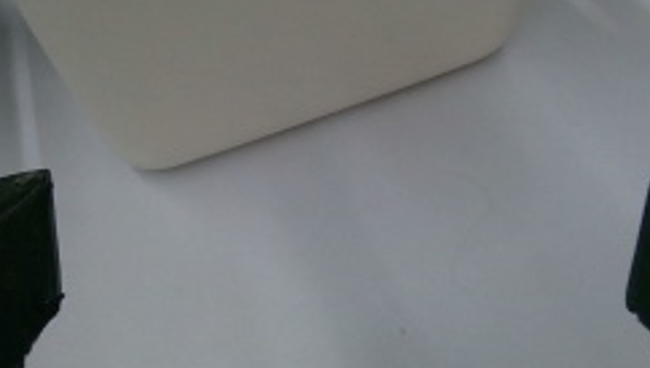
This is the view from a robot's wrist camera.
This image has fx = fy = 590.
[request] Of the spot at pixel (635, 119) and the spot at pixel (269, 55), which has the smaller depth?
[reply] spot at pixel (269, 55)
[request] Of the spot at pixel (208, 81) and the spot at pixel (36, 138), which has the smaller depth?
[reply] spot at pixel (208, 81)
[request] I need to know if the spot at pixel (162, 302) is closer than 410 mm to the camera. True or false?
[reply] True
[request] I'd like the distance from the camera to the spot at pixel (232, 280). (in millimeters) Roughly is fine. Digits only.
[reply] 279
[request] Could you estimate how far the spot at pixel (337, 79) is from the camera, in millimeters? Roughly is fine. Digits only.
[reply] 298
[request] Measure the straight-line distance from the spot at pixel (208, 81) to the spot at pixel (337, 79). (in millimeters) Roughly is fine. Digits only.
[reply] 70
